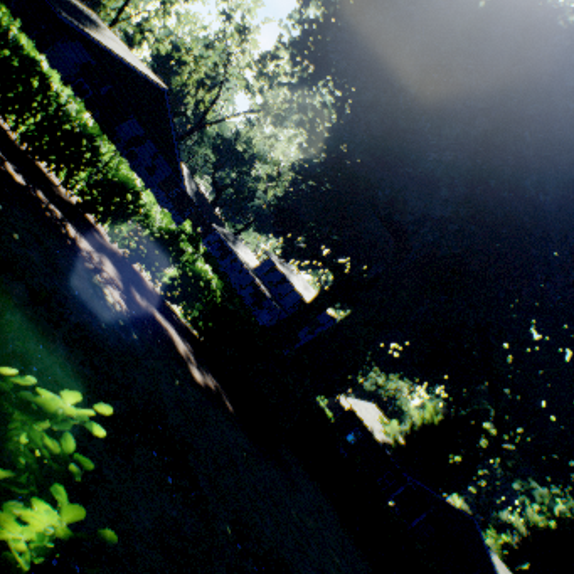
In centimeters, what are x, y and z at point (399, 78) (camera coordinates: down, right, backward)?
(-664, 354, -1669)

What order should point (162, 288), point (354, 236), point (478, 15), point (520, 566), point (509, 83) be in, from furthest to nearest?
point (520, 566) > point (354, 236) > point (162, 288) > point (509, 83) > point (478, 15)

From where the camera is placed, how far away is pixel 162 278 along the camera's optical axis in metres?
20.6

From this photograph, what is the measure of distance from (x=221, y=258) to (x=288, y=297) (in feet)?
37.3

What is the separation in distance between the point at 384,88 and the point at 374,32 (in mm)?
2212

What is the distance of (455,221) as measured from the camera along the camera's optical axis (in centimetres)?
1867

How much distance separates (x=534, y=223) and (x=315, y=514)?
13380 millimetres

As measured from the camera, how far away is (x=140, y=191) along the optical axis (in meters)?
17.7

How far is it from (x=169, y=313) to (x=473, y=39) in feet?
46.4

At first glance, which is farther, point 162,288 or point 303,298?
point 303,298

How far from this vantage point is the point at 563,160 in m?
17.5

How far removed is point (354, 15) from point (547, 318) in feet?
37.3

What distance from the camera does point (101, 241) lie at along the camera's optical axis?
17745 millimetres

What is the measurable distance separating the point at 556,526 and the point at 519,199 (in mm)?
52258

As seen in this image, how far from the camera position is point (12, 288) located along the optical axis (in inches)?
328

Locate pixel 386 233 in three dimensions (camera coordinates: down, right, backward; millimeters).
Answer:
(-3193, 5368, -30789)

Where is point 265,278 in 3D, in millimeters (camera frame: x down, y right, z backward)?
(-1549, -3271, -74445)

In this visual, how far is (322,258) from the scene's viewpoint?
195ft

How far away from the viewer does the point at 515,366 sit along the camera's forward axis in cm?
2642

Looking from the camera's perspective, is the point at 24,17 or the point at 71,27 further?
the point at 24,17

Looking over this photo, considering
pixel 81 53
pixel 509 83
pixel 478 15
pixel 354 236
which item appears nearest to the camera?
pixel 478 15

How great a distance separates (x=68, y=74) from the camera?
23072 mm

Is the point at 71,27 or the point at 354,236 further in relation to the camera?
the point at 354,236
